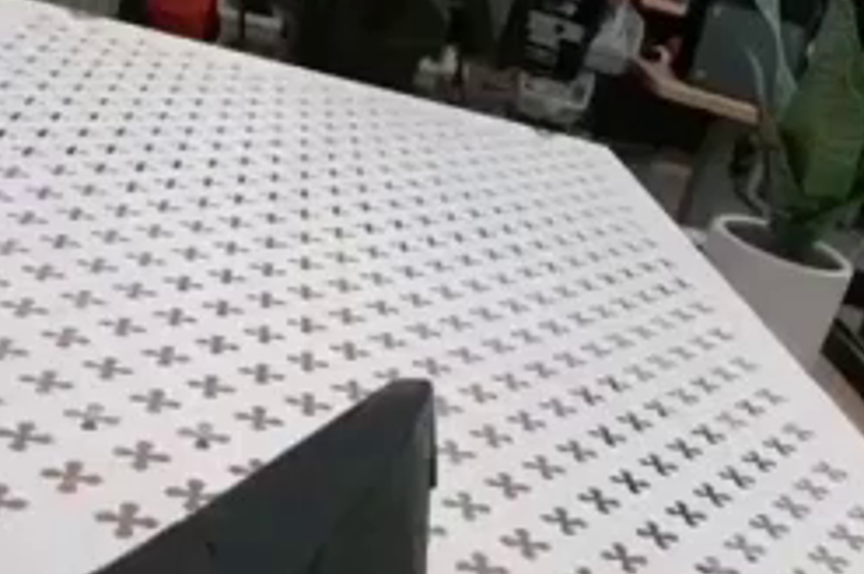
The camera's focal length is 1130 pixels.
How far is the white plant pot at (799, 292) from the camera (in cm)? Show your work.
Real span ≈ 9.0 cm
Edge pixels: (733, 219), (832, 318)
Apparent span = √((832 - 733)² + (318 - 219)²) = 140 px
Distance from the camera = focal length × real span / apparent span = 1130 × 9.0 / 140 = 72.6 cm
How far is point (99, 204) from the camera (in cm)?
24.2
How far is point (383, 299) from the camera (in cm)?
24.4
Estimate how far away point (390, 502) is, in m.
0.087
